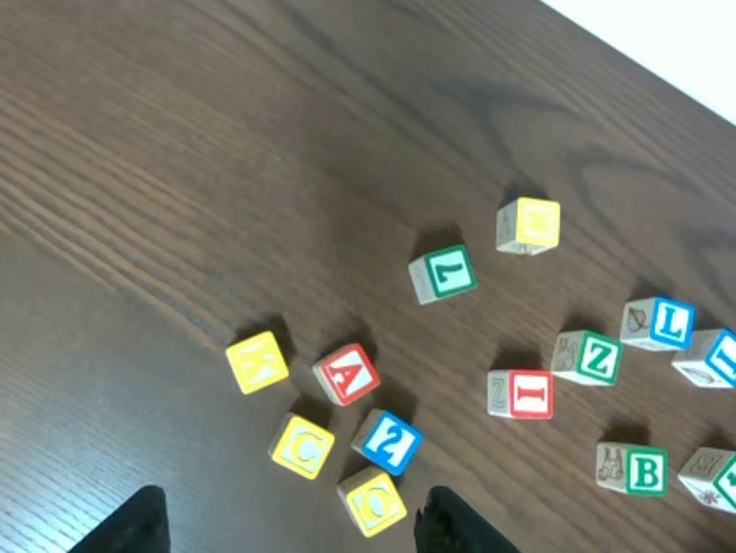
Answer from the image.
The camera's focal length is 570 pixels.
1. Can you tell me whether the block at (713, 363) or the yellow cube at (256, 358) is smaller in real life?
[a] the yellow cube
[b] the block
a
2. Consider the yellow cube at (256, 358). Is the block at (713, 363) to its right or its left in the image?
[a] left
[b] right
b
